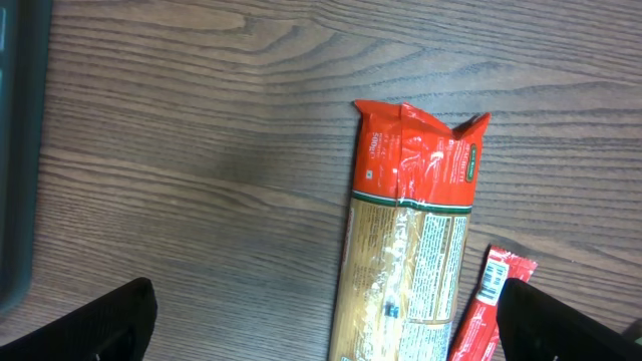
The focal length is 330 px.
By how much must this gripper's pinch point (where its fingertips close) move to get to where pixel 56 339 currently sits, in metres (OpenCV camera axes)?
(-0.052, -0.002, -0.031)

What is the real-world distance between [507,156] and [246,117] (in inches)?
7.70

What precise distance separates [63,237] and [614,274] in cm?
43.2

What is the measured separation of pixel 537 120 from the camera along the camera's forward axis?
0.776 ft

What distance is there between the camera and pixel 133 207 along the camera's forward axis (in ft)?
0.827

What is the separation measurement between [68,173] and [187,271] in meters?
0.119

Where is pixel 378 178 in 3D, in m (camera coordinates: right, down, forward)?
(0.037, -0.002, 0.213)

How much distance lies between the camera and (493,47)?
0.231 metres

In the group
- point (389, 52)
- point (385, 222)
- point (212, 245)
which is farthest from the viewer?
point (212, 245)

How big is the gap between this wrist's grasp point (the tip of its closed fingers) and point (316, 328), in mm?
185

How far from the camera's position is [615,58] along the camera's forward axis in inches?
9.05

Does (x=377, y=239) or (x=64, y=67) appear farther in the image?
(x=64, y=67)

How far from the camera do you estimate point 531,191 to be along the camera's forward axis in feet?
0.796

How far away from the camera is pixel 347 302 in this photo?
233 millimetres

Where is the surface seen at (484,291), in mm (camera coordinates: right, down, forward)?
(122, 83, 244)

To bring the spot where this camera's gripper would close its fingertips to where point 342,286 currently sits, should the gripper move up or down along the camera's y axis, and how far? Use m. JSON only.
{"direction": "down", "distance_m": 0.043}

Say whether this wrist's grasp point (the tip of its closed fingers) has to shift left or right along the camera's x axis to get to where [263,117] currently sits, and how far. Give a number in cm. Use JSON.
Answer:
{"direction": "left", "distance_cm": 4.3}

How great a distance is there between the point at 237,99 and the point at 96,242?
0.525ft

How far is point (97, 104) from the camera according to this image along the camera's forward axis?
24.4cm

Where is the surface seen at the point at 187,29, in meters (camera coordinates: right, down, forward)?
(-0.099, -0.111, 0.236)

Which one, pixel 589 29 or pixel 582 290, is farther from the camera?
pixel 582 290

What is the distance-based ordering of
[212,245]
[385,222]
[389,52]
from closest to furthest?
[385,222] → [389,52] → [212,245]

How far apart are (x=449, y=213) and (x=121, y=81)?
253 mm

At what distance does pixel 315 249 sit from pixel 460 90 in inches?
6.28

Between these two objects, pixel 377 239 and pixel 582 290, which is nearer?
pixel 377 239

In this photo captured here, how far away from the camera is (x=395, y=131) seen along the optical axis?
21.0 centimetres

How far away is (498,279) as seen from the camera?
0.242m
